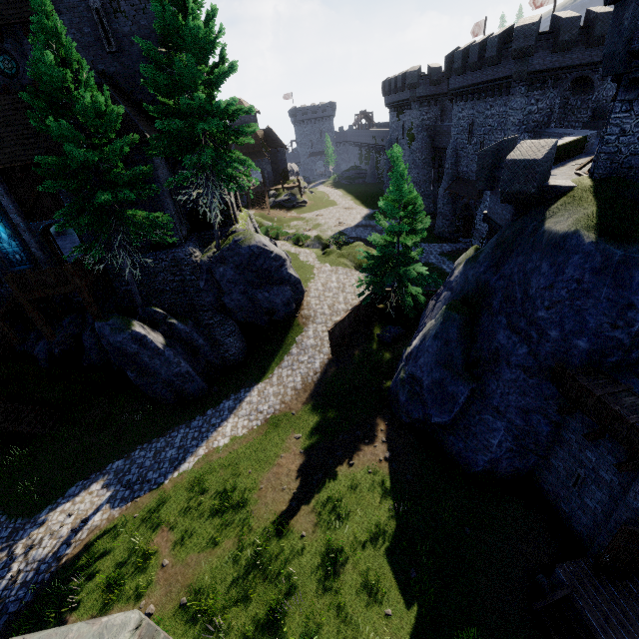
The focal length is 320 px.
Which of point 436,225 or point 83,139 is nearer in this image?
point 83,139

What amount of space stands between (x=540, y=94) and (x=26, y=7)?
107 feet

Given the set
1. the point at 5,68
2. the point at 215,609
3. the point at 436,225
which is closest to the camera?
the point at 215,609

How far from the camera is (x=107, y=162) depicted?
1458cm

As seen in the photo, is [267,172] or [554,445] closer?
[554,445]

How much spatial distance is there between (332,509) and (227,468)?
5.69 meters

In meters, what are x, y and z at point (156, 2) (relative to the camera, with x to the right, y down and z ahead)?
(-6.08, -11.80, 11.89)

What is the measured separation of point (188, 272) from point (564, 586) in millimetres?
21863

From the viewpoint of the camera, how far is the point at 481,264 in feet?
47.3

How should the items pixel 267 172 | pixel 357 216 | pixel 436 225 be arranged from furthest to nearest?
1. pixel 267 172
2. pixel 357 216
3. pixel 436 225

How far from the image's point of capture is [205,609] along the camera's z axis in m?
11.1

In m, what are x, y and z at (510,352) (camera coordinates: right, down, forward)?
(7.21, 1.26, 12.05)

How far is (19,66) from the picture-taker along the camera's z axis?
1717 cm

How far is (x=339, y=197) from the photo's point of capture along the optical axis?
205ft

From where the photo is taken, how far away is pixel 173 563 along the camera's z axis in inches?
489

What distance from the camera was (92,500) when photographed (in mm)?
15141

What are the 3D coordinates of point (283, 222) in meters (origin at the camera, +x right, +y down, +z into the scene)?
(-5.75, -15.37, 50.44)

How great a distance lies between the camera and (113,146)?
1380 centimetres

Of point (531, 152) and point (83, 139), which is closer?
point (531, 152)

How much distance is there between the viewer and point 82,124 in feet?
44.6

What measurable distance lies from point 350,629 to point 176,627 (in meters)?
5.90

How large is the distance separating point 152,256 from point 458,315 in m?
18.0

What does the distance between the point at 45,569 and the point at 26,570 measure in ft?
2.71
